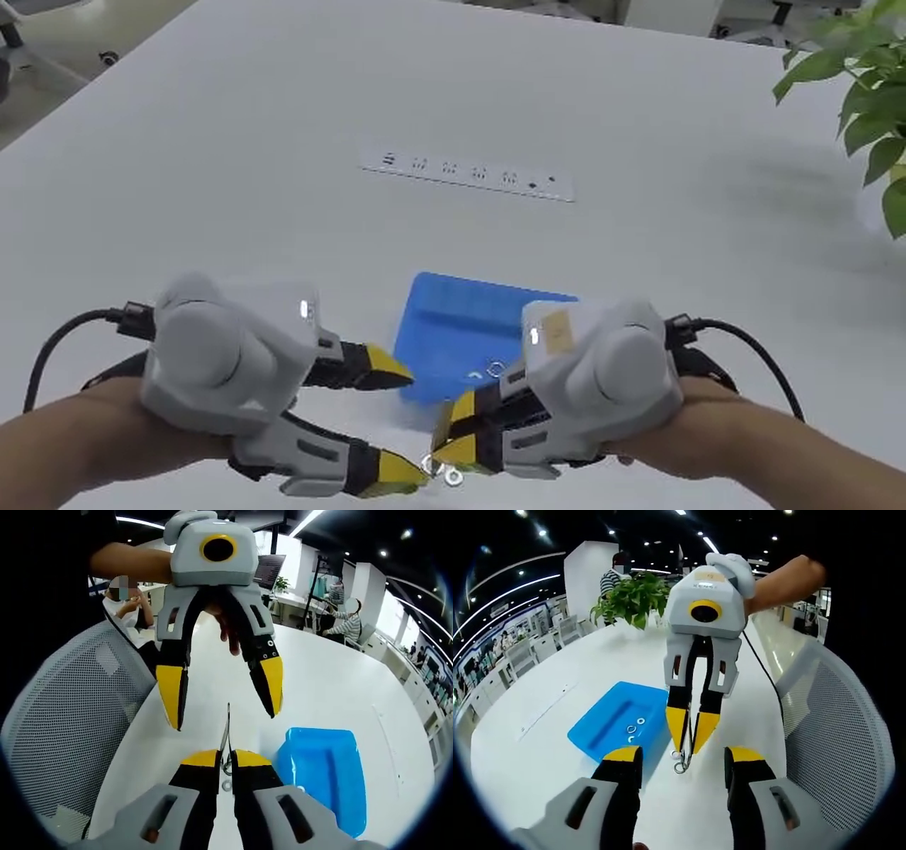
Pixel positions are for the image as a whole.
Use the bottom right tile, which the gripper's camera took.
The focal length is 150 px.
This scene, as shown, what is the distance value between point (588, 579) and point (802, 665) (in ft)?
12.250

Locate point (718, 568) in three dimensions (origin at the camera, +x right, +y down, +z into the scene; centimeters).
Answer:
(3.2, -10.3, 10.6)

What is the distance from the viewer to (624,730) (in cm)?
25.6

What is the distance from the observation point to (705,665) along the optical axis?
0.450 metres

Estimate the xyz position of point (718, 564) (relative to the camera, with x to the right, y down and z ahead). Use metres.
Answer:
(0.033, -0.108, 0.105)

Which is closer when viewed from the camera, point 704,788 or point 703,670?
point 704,788

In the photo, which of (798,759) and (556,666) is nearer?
(798,759)

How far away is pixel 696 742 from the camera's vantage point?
0.462 feet

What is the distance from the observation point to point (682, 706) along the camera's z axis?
147 millimetres

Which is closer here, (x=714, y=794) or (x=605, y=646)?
(x=714, y=794)

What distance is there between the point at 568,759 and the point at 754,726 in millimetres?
360

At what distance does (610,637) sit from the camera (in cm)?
80.5

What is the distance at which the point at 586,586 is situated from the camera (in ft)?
7.424

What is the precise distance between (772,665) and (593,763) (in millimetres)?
2574

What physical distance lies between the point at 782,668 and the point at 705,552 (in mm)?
4628

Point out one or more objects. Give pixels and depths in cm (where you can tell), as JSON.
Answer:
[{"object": "mesh chair", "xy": [850, 743]}, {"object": "container", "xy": [605, 722], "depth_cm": 26.2}, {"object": "washer", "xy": [680, 767]}]

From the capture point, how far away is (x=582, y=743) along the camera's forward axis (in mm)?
204

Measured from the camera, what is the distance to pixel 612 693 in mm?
281
